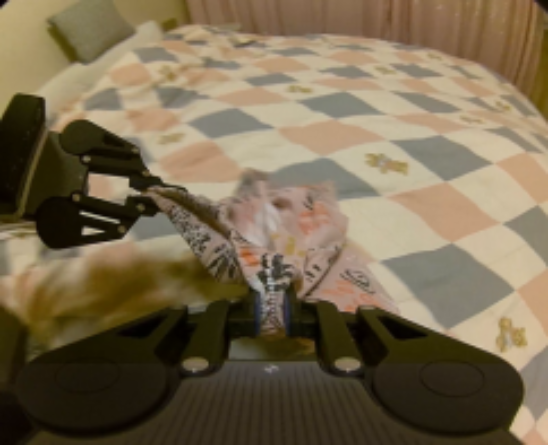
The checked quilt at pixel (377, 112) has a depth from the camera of 524 millimeters.
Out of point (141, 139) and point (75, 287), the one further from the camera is point (141, 139).
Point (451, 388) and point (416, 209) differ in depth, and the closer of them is point (451, 388).
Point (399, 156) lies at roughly 425 millimeters from the camera.
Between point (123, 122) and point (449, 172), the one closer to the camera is point (449, 172).
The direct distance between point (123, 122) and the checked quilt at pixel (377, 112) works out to 664 millimeters.
